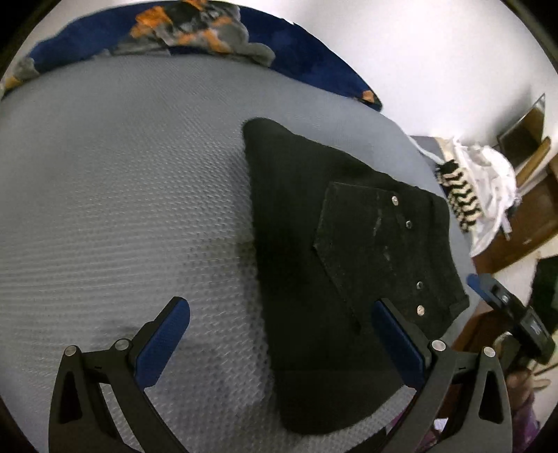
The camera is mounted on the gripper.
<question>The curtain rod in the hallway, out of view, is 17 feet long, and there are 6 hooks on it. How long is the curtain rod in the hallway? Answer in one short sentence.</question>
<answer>The curtain rod is 17 feet long.</answer>
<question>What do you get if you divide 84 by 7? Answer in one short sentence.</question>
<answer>84 divided by 7 is 12.</answer>
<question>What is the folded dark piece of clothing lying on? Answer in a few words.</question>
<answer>A grey textured surface</answer>
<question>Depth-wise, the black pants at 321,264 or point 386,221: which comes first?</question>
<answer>Looks like the black pants at 321,264.</answer>
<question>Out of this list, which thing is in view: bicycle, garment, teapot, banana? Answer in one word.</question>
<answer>Garment</answer>
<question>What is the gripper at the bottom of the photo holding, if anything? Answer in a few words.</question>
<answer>Nothing, its jaws are open</answer>
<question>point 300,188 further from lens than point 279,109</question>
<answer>no</answer>
